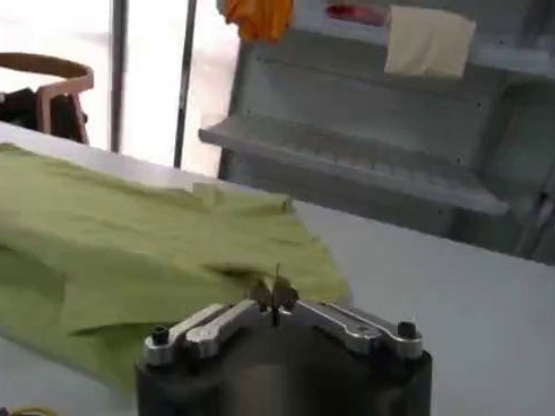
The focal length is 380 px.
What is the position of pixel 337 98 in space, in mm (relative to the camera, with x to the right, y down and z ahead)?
(217, -396, 1379)

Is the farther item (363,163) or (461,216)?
(461,216)

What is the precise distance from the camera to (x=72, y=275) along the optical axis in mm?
312

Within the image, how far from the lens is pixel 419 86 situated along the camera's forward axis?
1.30 meters

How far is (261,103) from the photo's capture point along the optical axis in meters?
1.45

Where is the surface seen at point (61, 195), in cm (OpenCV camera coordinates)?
(-26.7, -1.6, 45.1)

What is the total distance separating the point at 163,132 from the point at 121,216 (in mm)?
1491

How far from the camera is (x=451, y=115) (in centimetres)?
131.6

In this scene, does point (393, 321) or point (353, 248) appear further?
point (353, 248)

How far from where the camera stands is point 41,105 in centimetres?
137.3

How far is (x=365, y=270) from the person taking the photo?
0.43 m

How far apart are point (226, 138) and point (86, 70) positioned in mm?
1009

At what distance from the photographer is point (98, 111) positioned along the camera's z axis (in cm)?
188.5

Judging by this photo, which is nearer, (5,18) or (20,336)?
(20,336)

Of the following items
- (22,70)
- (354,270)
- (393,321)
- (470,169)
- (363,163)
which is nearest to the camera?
(393,321)

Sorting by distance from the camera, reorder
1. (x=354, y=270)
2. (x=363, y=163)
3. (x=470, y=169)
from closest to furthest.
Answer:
(x=354, y=270) → (x=363, y=163) → (x=470, y=169)

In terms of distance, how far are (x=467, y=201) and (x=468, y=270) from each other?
634 millimetres

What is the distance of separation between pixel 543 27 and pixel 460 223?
641 millimetres

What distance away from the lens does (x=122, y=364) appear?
0.25 m

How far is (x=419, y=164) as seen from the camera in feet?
4.01

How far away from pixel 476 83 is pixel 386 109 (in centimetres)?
29.3

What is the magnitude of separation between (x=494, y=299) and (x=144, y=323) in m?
0.38

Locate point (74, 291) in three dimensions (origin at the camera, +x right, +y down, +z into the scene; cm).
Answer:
(-16.7, 6.8, 29.8)
